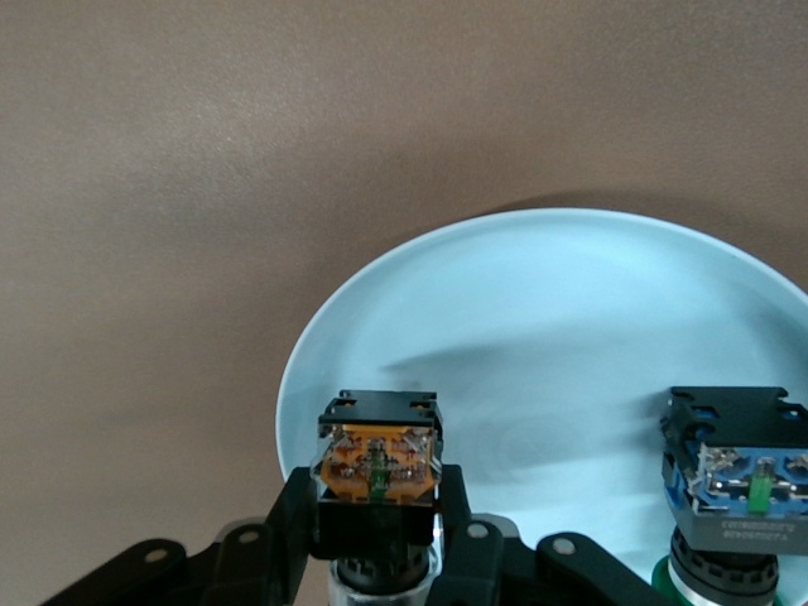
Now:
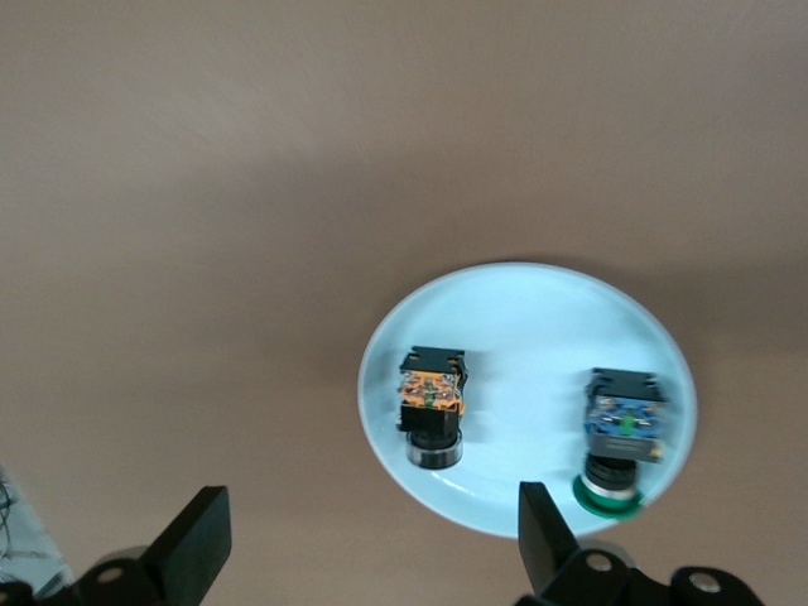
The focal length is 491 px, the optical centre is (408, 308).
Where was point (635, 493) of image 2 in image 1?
[774, 601]
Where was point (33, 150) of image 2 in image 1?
out of view
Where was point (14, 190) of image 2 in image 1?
out of view
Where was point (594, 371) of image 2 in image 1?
[674, 394]
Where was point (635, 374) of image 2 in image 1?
[753, 392]
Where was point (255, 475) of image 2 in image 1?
hidden
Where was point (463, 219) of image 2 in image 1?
[417, 146]
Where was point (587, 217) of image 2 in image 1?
[647, 110]
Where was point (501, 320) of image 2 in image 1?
[504, 320]
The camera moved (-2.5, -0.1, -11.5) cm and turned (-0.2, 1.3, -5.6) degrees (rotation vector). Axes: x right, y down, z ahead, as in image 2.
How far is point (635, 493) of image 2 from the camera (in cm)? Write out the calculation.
Same point in image 1: (774, 601)
Lens distortion: small
With the camera's turn undone = (774, 601) rotated by (0.2, -1.3, 5.6) degrees = (727, 627)
Shift in y = 627 − 493 = 134 px
Pixels from centre = 627 − 308 = 319 px
Depth = (focal length × move down − pixels from centre × move ahead) ÷ shift = (491 × (-0.1) − 319 × (-11.5)) ÷ 134 = (-49.1 − (-3668.5)) ÷ 134 = 3619.4 ÷ 134 = 27.0 cm
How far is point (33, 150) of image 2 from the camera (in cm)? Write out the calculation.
Same point in image 1: out of view, so can't triangulate
Depth ≈ 30.2 cm
